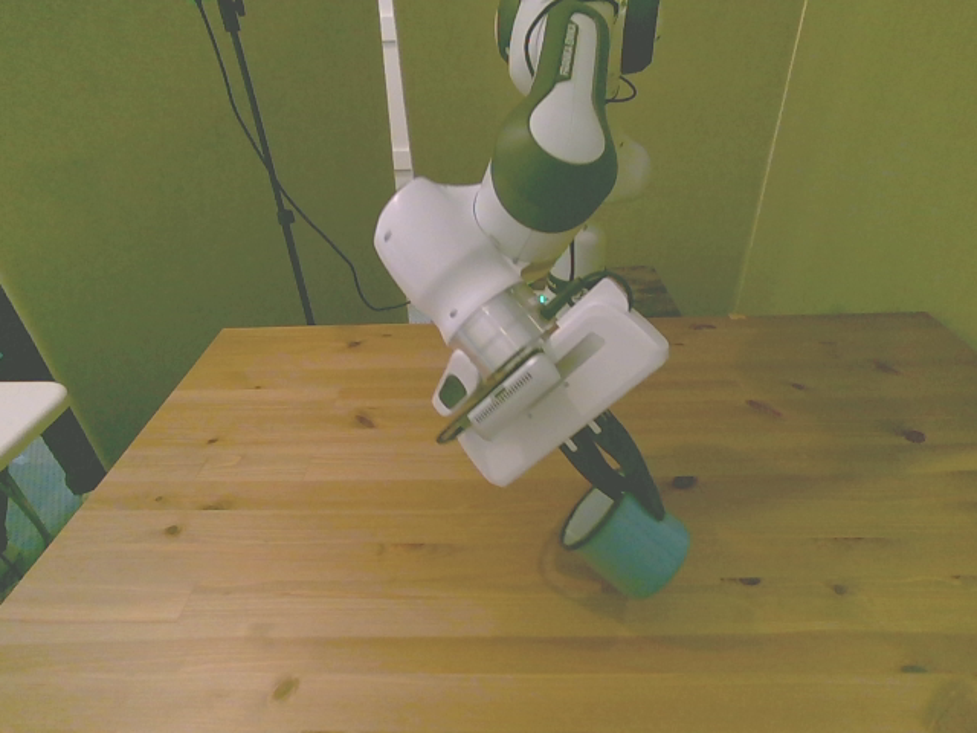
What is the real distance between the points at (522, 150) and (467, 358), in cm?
16.4
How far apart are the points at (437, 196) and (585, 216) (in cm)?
12.3
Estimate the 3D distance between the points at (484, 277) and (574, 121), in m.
0.13
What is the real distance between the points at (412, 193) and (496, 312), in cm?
12.2
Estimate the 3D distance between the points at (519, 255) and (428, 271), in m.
0.09
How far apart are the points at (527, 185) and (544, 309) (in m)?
0.10
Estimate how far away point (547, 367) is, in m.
0.48
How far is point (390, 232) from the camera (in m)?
0.49
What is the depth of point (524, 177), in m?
0.44
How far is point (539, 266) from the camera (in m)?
0.54
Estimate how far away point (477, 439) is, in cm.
52.9
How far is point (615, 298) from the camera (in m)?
0.46
